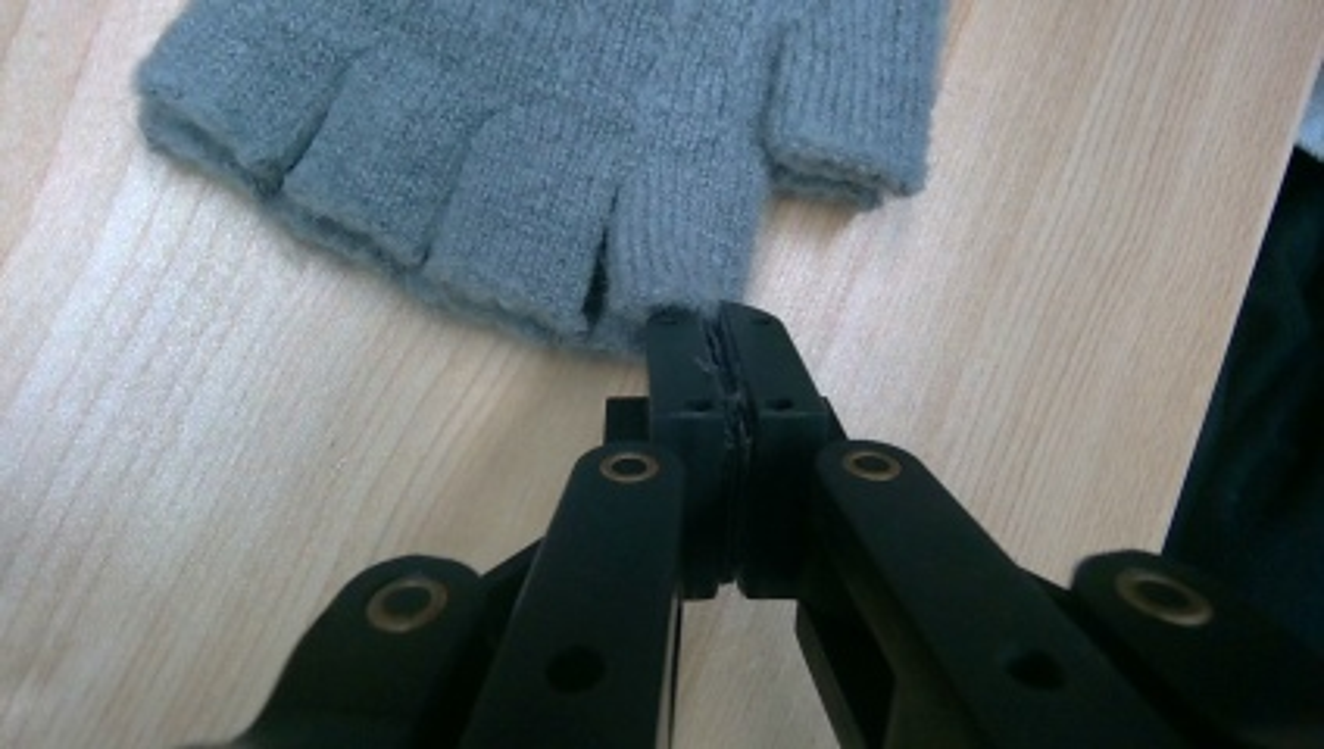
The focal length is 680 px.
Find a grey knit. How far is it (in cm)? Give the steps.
Location: (532, 148)
Opposite edges: (217, 174), (922, 174)
Span in the image = 922 - 217 = 705 px
Physical span ≈ 11.5 cm
Distance from the camera = focal length * physical span / span in the image = 680 * 11.5 / 705 = 11.1 cm
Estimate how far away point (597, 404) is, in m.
0.117
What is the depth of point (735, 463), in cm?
8.4
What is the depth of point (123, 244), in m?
0.105
